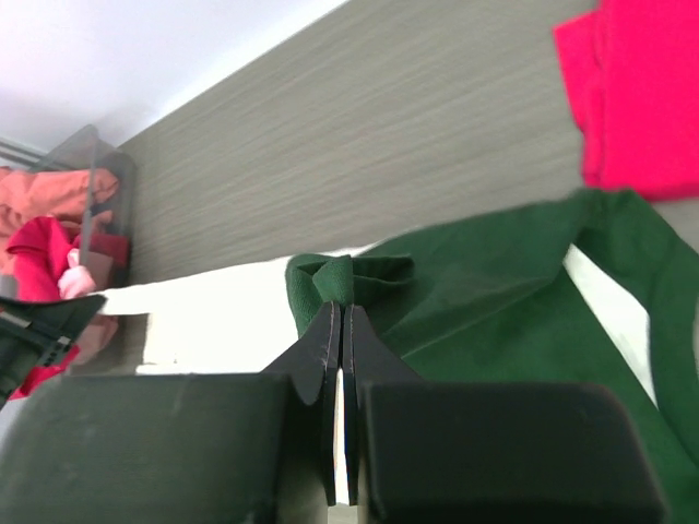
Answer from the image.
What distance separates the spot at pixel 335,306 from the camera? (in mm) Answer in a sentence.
The distance between the lens and the spot at pixel 335,306 is 136 millimetres.

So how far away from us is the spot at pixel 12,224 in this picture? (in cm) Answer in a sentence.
The spot at pixel 12,224 has a depth from the camera of 76.0 centimetres.

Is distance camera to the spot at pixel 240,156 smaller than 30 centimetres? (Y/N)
N

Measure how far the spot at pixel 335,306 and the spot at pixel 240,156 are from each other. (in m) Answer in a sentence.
The vector from the spot at pixel 335,306 to the spot at pixel 240,156 has a length of 0.499 metres.

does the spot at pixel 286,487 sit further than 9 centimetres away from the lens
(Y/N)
N

